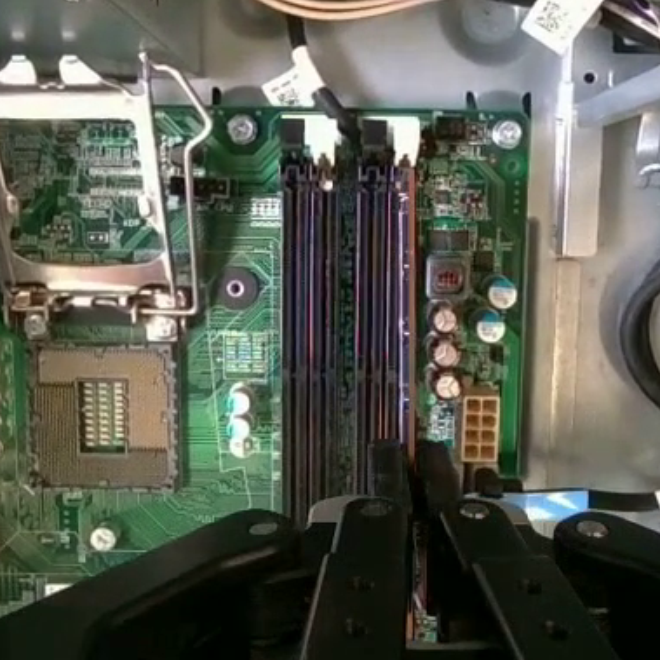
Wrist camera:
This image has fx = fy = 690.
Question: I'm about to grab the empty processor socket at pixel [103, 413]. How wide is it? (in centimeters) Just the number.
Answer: 4.1

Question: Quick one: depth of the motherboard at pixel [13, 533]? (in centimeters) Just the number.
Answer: 19.7

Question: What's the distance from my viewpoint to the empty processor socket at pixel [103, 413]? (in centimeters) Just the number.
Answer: 19.3

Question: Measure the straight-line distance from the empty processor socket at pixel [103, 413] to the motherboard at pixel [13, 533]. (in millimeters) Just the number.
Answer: 46

